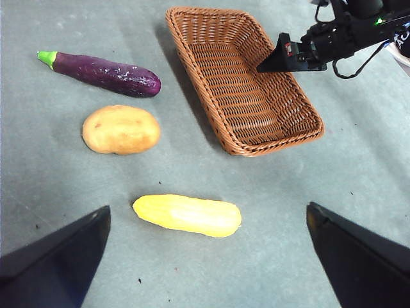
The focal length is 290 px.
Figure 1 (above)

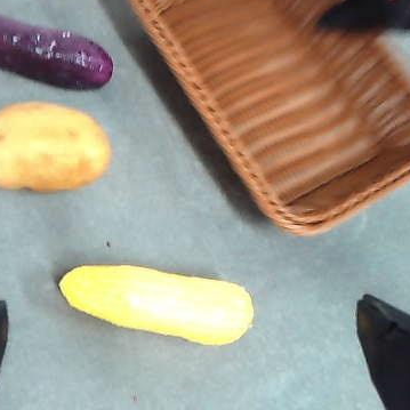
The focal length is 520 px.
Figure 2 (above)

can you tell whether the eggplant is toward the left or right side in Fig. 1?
Left.
